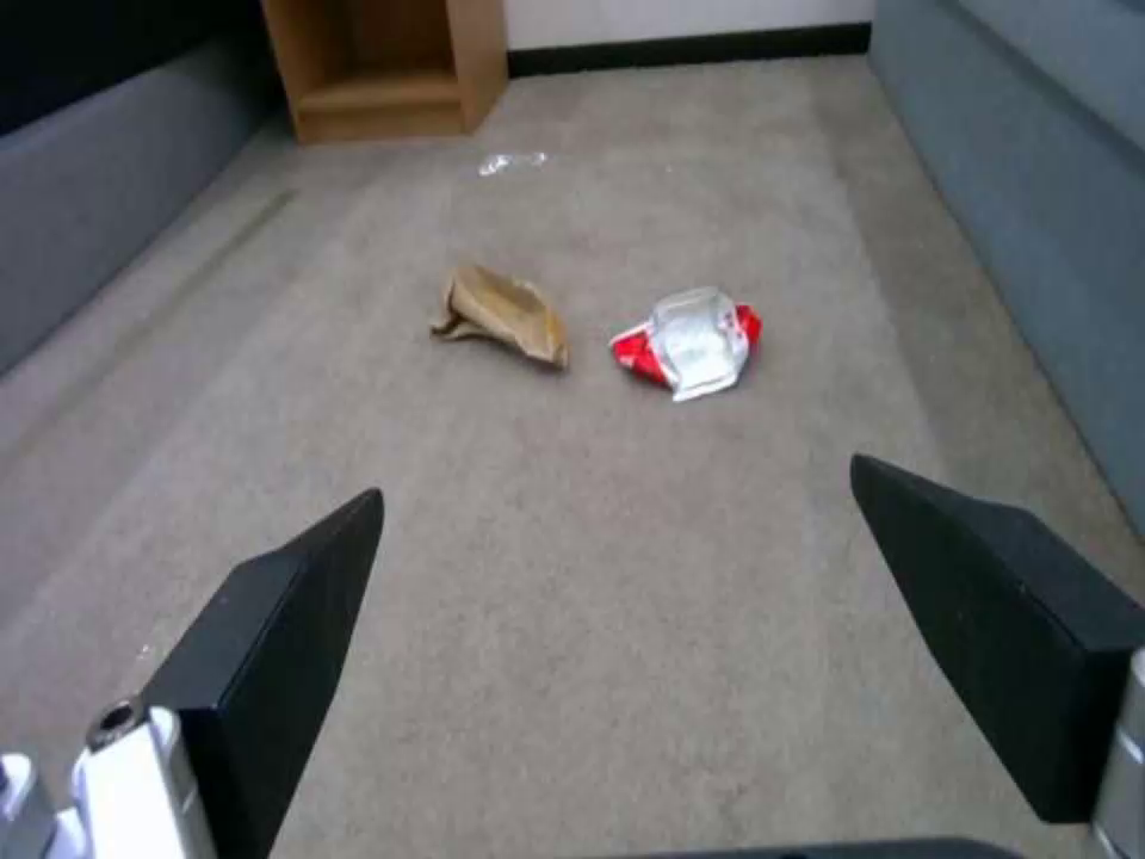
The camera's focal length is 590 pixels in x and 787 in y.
What would you say the width of the red-and-white wrapper is, in mm?
103 mm
Can you measure the red-and-white wrapper to the tan paper wad, in mm?
209 mm
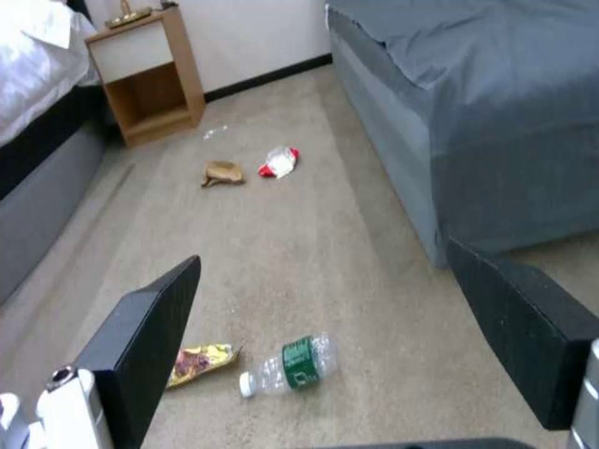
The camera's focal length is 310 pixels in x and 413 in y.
Can you measure the yellow-brown snack wrapper @ (199, 362) to the red-and-white wrapper @ (279, 162), in mm?
624 mm
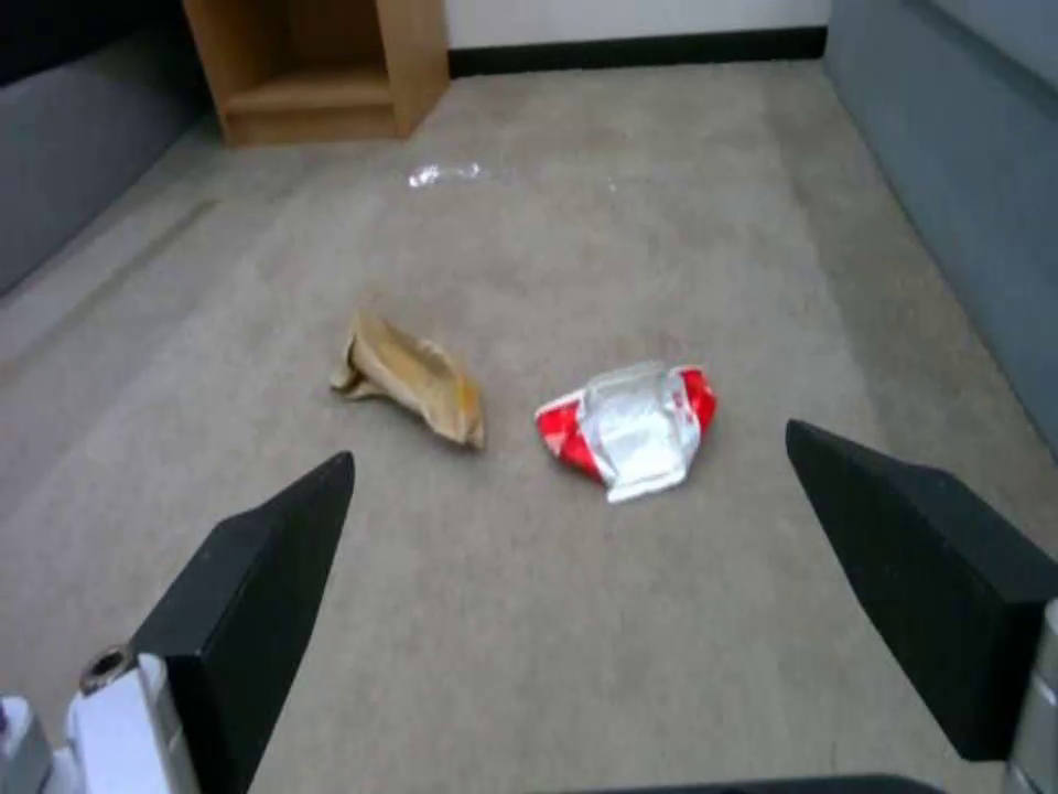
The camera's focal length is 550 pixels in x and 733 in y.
Can you measure the crumpled tan paper wad to the red-and-white wrapper, in mm?
205 mm
